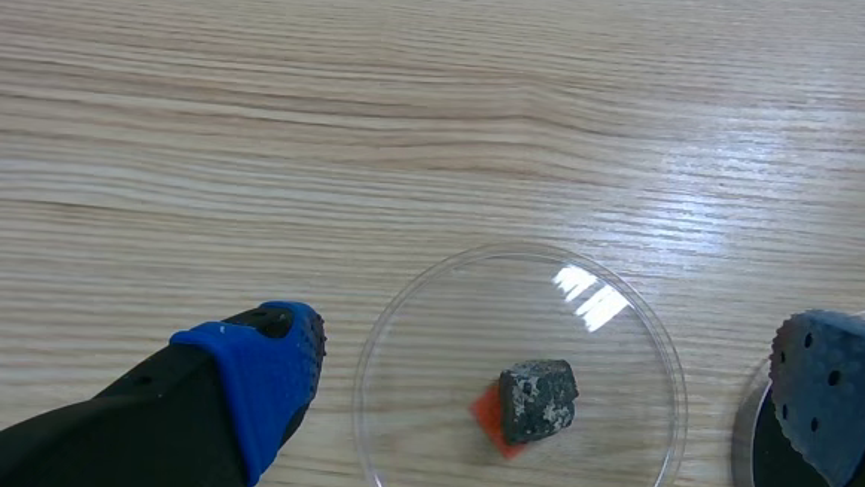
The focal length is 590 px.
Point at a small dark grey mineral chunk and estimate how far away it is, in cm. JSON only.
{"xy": [538, 389], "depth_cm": 15.7}
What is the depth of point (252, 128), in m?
0.190
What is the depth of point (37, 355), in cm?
17.5
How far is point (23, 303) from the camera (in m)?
0.177
